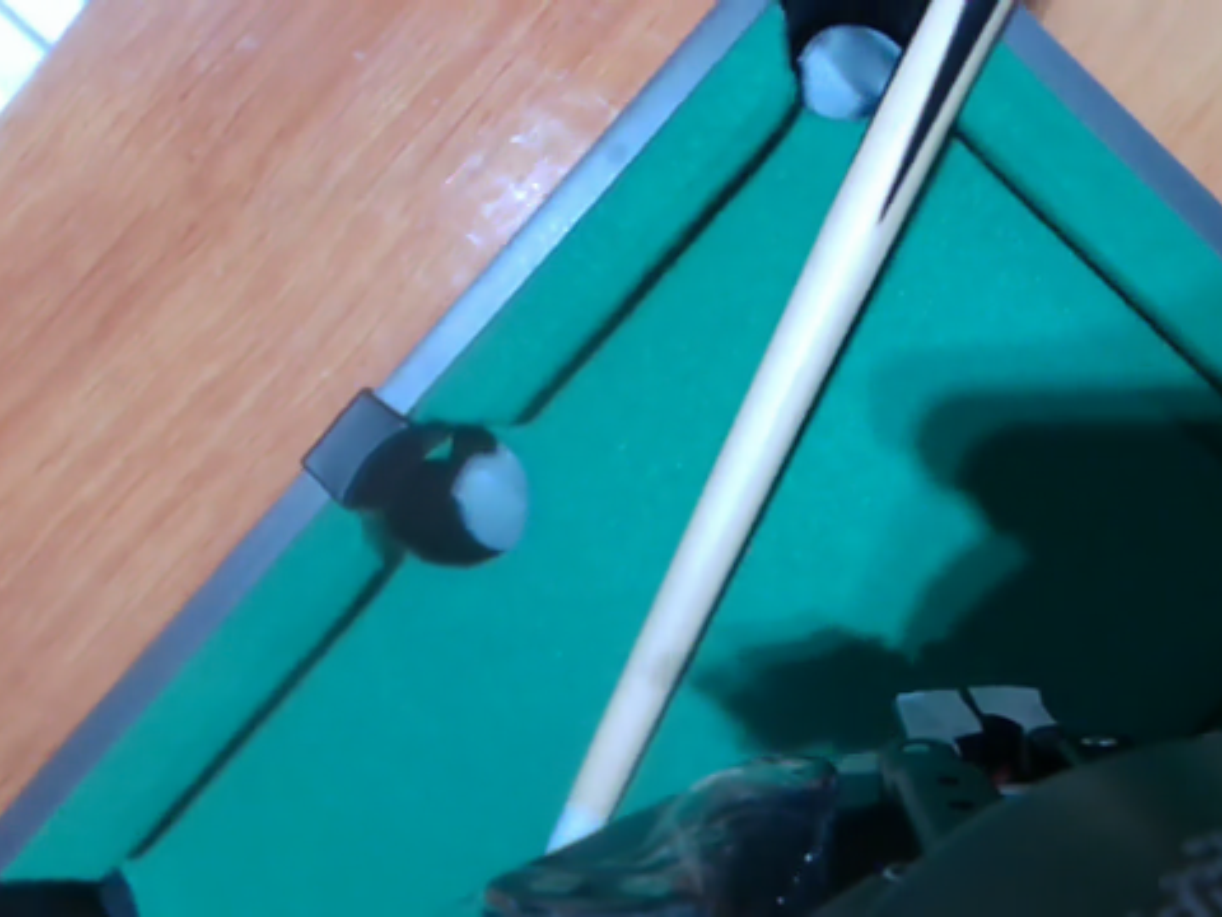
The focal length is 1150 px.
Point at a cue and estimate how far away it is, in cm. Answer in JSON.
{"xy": [798, 365], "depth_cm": 25.9}
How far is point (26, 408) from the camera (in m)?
0.336
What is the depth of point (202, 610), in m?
0.267
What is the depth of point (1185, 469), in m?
0.287
